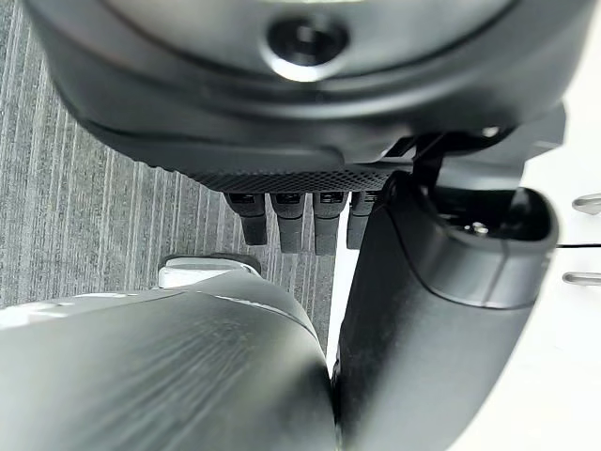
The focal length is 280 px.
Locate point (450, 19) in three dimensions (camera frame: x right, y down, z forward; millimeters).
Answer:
(21, -33, 43)

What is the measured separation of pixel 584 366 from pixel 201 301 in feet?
1.06

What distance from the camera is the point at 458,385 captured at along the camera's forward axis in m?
0.07

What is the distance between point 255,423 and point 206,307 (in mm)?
40

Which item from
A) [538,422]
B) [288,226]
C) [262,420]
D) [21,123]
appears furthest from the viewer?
[21,123]

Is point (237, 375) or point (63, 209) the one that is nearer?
point (237, 375)

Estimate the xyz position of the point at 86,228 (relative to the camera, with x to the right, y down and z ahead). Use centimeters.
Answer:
(-45.3, -1.7, 56.9)

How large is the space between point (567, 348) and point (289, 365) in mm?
300

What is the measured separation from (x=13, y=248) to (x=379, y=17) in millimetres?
789

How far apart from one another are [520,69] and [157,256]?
2.152 ft

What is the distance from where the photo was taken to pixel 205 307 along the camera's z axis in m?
0.09

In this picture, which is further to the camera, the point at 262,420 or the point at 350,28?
the point at 262,420

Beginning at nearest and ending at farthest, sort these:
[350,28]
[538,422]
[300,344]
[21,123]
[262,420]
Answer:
1. [350,28]
2. [262,420]
3. [300,344]
4. [538,422]
5. [21,123]

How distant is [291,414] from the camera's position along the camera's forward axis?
0.238 feet

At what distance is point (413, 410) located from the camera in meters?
0.07

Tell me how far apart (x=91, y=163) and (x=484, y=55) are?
71.0 cm

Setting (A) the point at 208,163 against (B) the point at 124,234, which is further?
(B) the point at 124,234

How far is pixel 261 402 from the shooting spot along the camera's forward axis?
68 millimetres

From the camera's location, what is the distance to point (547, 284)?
0.915 feet

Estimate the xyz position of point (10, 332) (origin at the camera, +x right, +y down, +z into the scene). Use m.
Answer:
(-0.069, 0.022, 0.064)

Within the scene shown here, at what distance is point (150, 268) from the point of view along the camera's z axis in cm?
59.2

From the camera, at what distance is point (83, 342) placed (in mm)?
65

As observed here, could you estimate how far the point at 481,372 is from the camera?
63 millimetres
